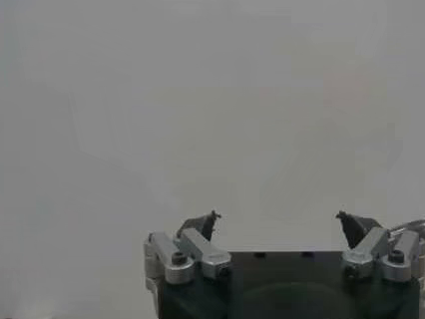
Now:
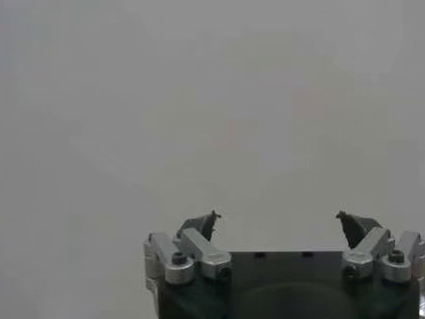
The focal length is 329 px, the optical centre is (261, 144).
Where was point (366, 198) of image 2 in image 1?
[346, 182]
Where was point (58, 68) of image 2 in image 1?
[35, 47]
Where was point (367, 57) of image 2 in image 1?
[349, 42]
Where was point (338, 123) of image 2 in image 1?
[320, 107]
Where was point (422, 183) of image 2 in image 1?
[399, 167]
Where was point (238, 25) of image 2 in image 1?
[222, 7]
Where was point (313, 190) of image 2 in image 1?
[294, 174]
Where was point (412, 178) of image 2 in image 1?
[390, 163]
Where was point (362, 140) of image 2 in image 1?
[343, 124]
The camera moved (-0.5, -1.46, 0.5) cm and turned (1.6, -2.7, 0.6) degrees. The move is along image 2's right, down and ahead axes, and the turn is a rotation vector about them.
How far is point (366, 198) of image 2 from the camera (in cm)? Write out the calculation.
Match in image 1: (346, 182)
Lens distortion: small
Corrected for the turn = (346, 182) rotated by (-1.6, 2.7, -0.6) degrees = (364, 191)
Parallax in y = 191 - 198 = -7 px, too small to triangulate
Estimated depth: about 65.6 cm
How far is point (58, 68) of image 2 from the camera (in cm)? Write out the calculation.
Match in image 1: (35, 47)
Lens distortion: small
Corrected for the turn = (35, 47) rotated by (-1.6, 2.7, -0.6) degrees = (58, 62)
Parallax in y = 62 - 68 = -6 px, too small to triangulate
Estimated depth: about 67.3 cm
